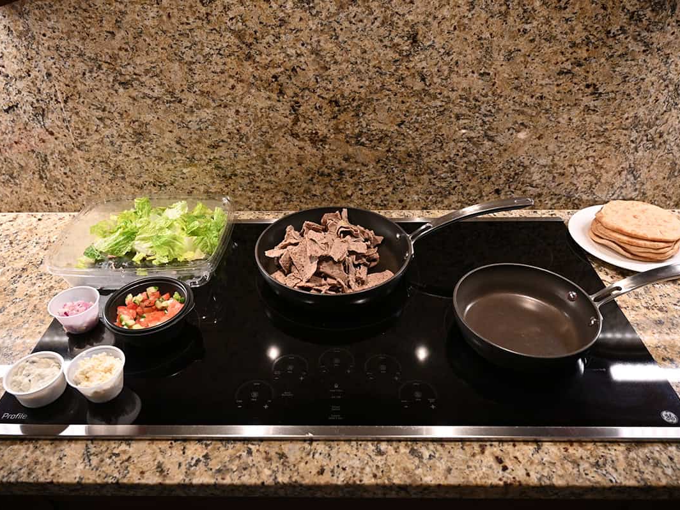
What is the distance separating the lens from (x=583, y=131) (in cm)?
124

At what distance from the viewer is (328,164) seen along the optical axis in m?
1.31

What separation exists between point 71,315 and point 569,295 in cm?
108

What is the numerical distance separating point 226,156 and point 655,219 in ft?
3.69

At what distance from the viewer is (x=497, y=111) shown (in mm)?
1218

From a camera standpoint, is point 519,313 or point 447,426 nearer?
point 447,426

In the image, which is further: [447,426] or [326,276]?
[326,276]

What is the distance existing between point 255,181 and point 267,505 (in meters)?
0.84

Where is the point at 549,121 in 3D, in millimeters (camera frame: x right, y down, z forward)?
(544, -345, 1228)

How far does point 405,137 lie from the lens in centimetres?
126

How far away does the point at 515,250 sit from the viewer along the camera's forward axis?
4.16ft

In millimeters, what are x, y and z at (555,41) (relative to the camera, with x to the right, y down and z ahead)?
(506, -502, 1115)

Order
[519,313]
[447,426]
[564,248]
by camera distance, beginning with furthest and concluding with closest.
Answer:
[564,248]
[519,313]
[447,426]

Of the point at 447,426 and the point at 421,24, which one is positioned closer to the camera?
the point at 447,426

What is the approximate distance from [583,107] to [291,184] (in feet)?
2.59

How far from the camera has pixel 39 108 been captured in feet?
4.09

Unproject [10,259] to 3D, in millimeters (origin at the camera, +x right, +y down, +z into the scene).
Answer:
(-894, 13, 1270)

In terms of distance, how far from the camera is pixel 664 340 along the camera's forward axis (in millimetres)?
1003

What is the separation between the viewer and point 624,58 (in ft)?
3.71

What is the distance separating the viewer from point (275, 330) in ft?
3.43

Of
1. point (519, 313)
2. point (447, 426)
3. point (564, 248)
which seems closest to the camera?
point (447, 426)

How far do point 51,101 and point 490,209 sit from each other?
1.17m

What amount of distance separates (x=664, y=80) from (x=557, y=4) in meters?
0.34
